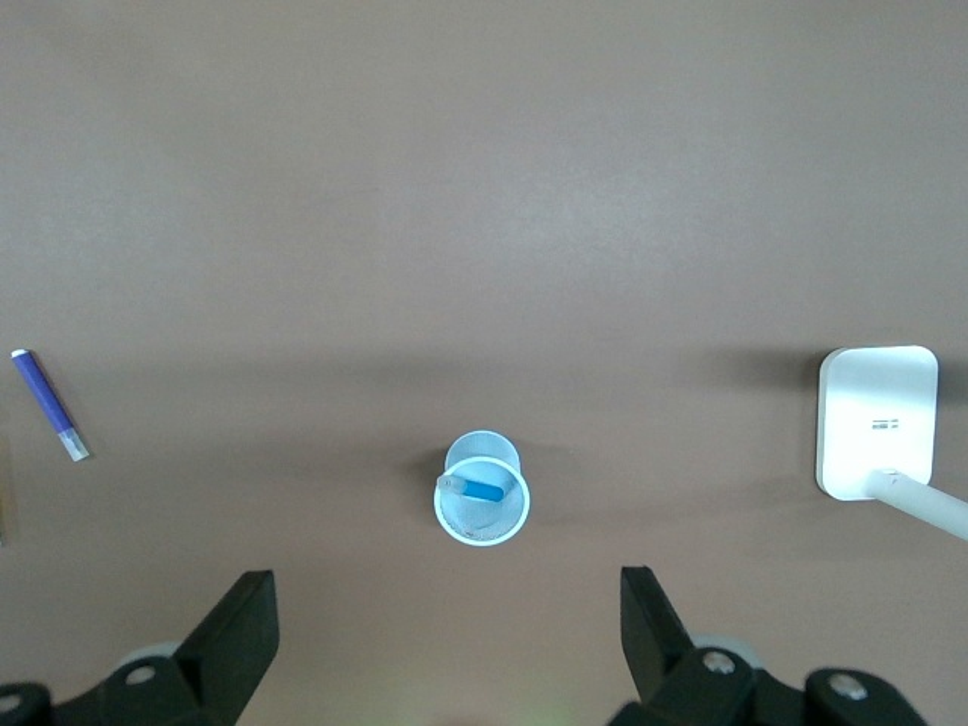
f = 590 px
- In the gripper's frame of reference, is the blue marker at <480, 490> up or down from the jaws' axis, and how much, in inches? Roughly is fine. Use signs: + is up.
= -5
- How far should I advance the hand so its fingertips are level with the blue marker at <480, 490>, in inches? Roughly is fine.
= 16
